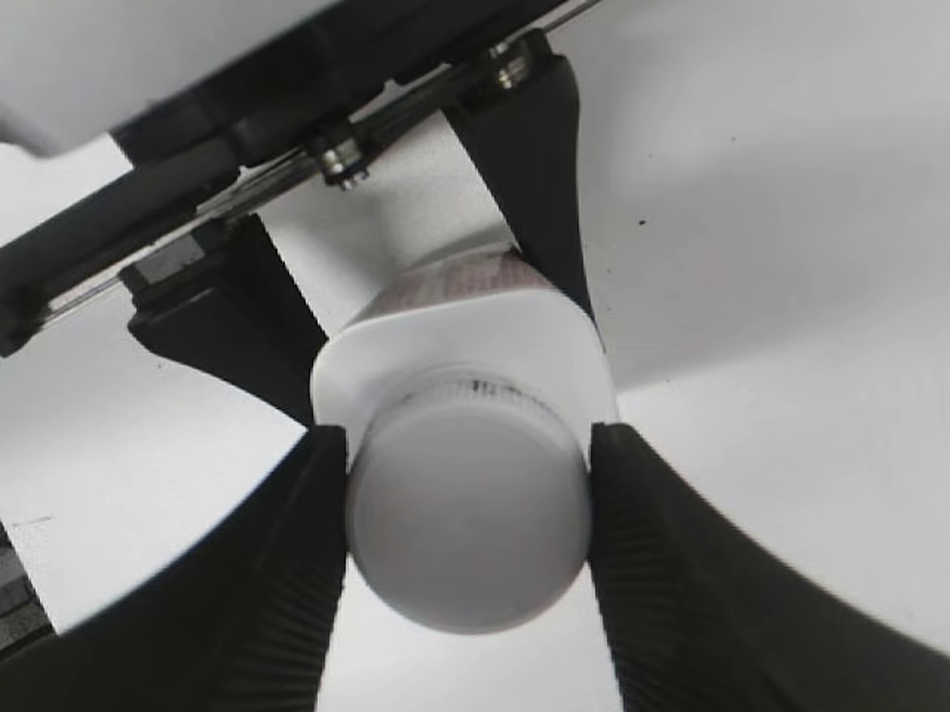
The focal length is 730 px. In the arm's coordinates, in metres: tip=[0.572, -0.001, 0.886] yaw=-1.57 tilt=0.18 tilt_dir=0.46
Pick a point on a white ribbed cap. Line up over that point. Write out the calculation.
White ribbed cap: pixel (465, 512)
Going straight down, the gripper lands at: (471, 481)
Offset right in the image ≈ 0.001 m
Offset up in the image ≈ 0.005 m, after correcting for the viewing angle (in raw pixels, the point is below the landing spot)
Image right, in the arm's axes = (cos(yaw), sin(yaw)) = (cos(-1.57), sin(-1.57)) = (0.001, -1.000)
Image up, in the arm's axes = (-sin(yaw), cos(yaw)) = (1.000, 0.001)
Move = offset right · image right + offset up · image up = 0.001 · (0.001, -1.000) + 0.005 · (1.000, 0.001) = (0.005, -0.001) m
Target = tip + move = (0.572, -0.001) + (0.005, -0.001) = (0.577, -0.002) m
Distance to move = √(0.005² + (-0.001)²) = 0.005 m
Lined up to begin with (within 0.02 m)? 0.005 < 0.02, so yes
